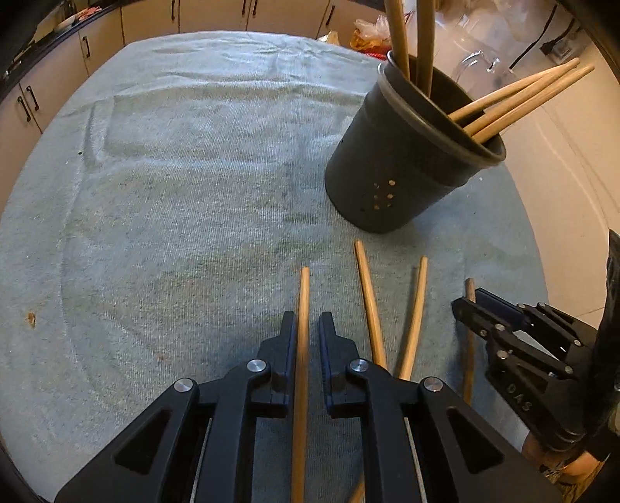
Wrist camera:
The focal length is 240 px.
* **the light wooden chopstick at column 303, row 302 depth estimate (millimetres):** 132
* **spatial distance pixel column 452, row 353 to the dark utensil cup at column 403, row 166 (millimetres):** 143
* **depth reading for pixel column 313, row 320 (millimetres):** 133
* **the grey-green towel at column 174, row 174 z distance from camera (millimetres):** 139
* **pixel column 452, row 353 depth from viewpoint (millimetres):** 150
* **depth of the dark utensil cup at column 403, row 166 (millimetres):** 105
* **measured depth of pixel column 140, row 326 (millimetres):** 104
